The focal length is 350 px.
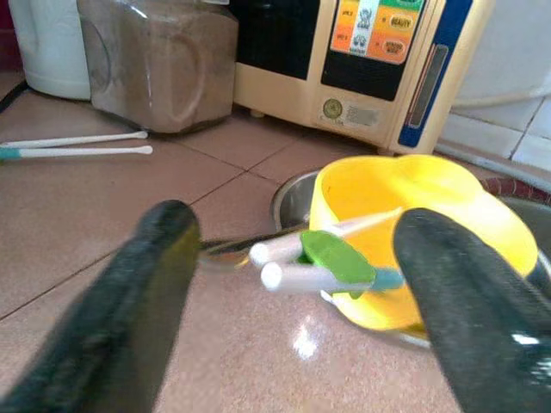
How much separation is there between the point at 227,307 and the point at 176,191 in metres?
0.12

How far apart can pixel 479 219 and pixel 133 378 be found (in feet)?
0.65

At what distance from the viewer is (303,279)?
101 millimetres

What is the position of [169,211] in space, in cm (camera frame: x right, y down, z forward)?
(-2.9, 0.2, 9.3)

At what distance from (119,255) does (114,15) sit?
0.930 ft

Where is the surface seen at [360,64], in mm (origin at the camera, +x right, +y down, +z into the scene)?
(77, -128, 317)

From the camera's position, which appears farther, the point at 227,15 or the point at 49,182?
the point at 227,15

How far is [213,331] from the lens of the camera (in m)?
0.16

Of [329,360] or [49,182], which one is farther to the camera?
[49,182]

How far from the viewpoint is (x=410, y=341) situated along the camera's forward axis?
15.7 cm

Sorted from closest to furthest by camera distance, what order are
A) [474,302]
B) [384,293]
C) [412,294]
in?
1. [474,302]
2. [412,294]
3. [384,293]

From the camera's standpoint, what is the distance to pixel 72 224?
0.21 m

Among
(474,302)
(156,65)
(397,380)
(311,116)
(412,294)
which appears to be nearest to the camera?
(474,302)

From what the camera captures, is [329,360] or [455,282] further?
[329,360]

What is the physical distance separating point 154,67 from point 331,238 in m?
0.24

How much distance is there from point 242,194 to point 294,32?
0.567 feet

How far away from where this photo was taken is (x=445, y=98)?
1.009 feet

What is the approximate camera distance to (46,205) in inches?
8.90

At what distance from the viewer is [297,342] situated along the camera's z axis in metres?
0.17

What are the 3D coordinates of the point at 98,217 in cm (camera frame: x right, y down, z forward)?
(-11.6, 0.8, 22.4)

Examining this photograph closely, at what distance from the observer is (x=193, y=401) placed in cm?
13.6

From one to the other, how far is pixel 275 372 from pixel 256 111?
1.024ft

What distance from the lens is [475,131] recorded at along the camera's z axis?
445 millimetres
